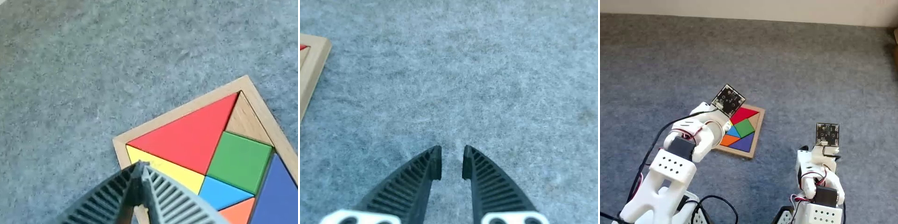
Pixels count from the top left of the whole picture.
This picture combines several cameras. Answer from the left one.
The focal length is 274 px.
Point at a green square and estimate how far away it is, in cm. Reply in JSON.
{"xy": [238, 161], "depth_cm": 19.7}
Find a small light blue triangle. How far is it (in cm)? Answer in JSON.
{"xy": [220, 194], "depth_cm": 19.3}
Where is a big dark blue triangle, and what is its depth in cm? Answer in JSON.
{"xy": [278, 200], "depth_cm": 18.3}
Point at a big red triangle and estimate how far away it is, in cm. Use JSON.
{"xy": [190, 136], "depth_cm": 21.3}
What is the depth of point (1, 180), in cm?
26.0
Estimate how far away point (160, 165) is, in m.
0.21
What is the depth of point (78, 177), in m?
0.24
